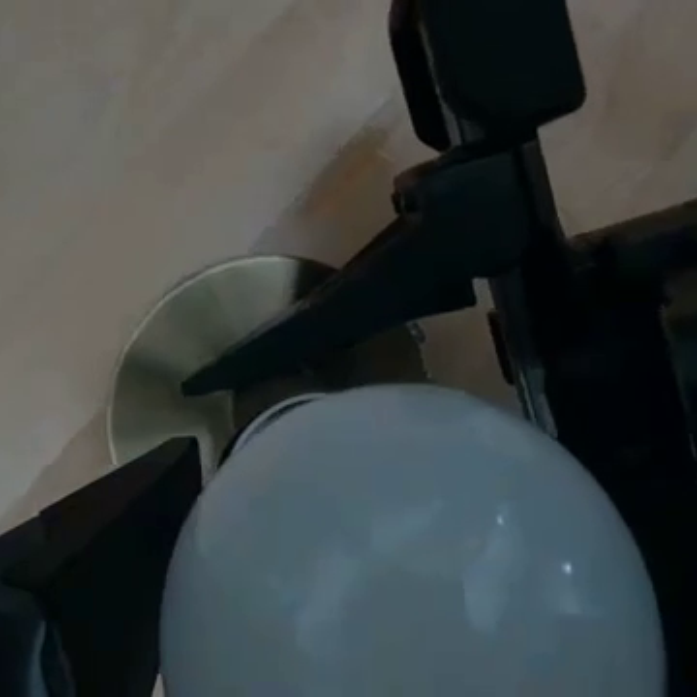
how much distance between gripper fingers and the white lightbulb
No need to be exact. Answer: 0.05 meters.
